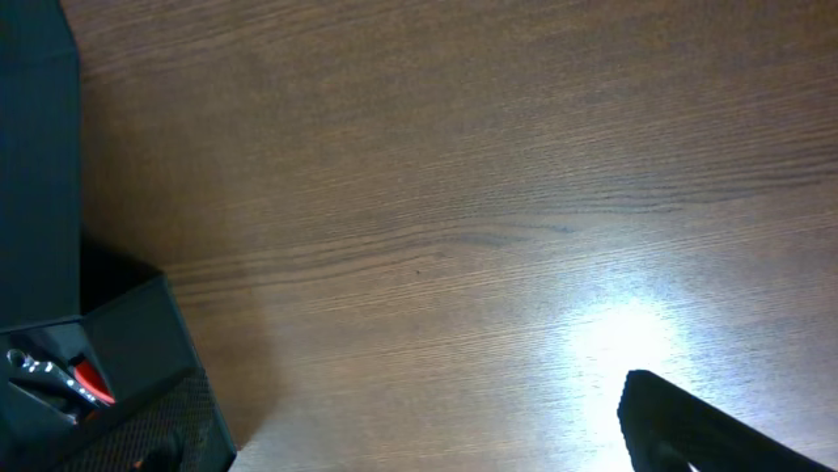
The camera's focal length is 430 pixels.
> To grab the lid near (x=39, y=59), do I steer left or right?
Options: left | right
left
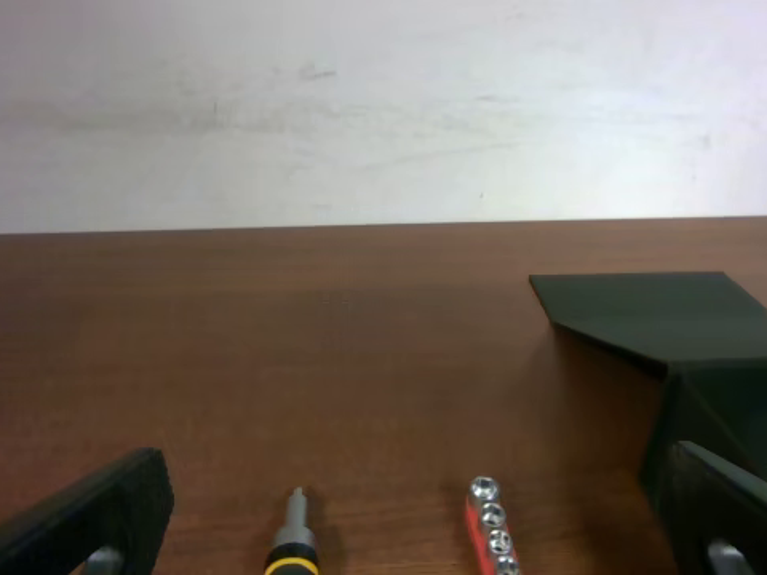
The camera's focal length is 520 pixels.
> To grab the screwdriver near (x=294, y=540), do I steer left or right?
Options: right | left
left
